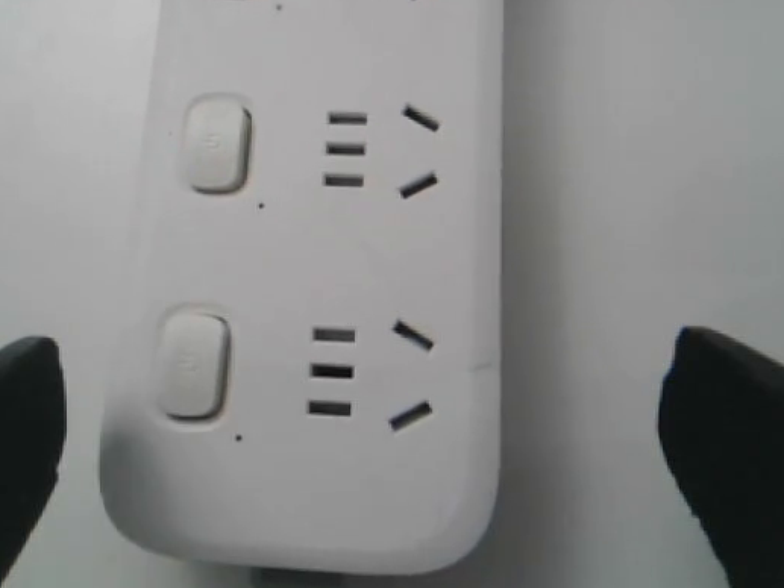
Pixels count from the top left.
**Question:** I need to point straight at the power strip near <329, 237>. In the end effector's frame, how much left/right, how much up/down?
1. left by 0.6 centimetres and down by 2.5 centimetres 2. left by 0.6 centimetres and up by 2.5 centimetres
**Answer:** 2

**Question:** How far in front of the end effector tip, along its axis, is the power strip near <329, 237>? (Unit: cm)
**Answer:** 1.4 centimetres

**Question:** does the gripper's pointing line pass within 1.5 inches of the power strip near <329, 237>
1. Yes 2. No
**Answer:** 1

